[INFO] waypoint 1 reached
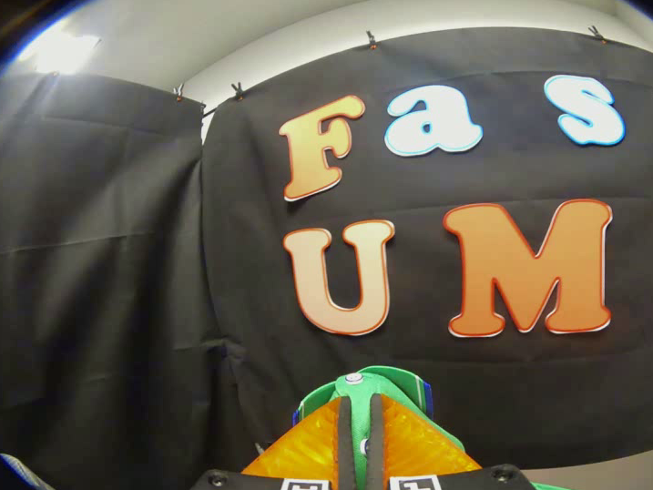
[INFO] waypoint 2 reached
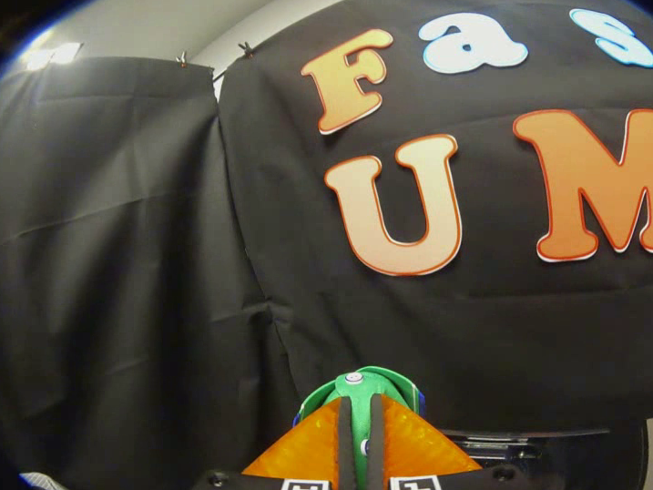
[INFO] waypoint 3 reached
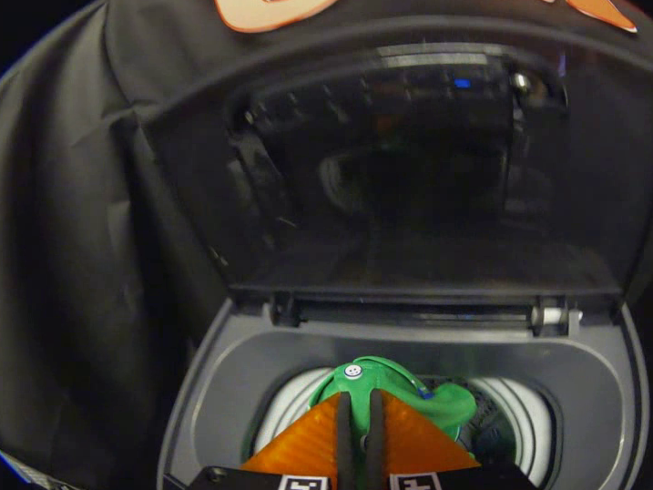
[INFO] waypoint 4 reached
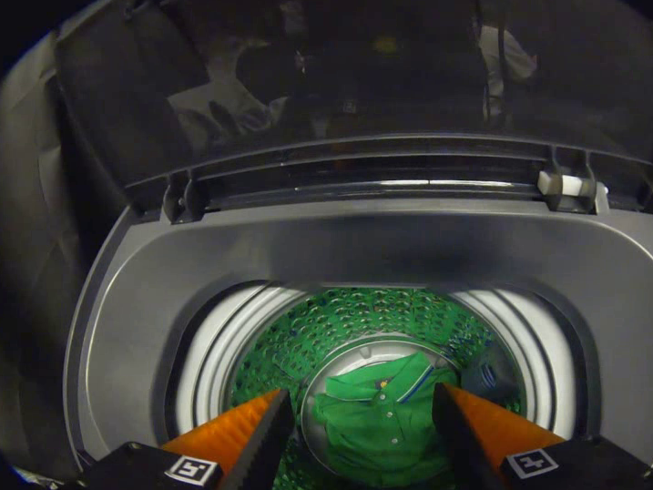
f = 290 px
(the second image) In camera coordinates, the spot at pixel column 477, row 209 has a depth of 51.2 centimeters.
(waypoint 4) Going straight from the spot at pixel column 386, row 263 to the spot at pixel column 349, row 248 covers 2.5 centimeters.
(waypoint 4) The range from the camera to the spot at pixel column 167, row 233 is 17.4 centimeters.
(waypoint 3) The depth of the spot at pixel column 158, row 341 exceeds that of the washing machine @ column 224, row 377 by 28.7 centimeters.
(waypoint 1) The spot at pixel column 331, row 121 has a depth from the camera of 78.4 centimeters.
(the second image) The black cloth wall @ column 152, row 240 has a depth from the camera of 61.5 centimeters.
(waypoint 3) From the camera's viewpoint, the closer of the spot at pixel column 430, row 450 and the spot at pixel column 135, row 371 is the spot at pixel column 430, row 450.
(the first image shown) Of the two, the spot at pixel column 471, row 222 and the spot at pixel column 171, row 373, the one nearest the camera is the spot at pixel column 471, row 222.
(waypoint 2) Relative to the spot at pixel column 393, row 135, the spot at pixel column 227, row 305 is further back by 12.3 centimeters.
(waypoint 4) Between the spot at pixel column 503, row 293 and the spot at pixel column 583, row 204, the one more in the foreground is the spot at pixel column 583, row 204.
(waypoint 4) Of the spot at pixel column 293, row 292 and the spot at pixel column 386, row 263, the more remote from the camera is the spot at pixel column 293, row 292.
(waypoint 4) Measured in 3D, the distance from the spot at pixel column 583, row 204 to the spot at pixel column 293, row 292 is 21.4 centimeters.
